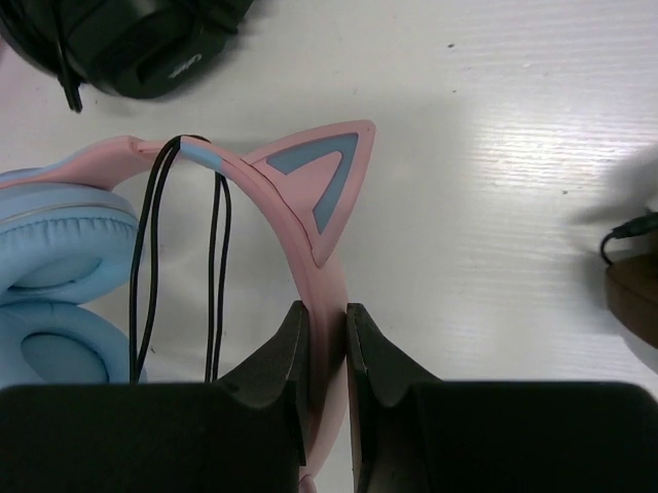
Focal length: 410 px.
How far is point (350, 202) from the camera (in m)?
0.128
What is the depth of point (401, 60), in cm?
23.0
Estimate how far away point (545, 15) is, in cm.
20.8
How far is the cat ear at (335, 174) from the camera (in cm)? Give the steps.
Physical size ≈ 3.2 cm
Edges: (289, 207), (371, 149)
Size in pixels = √((371 - 289)² + (207 - 149)²) = 100 px
Depth = focal length · physical size / size in pixels = 410 · 3.2 / 100 = 13.1 cm
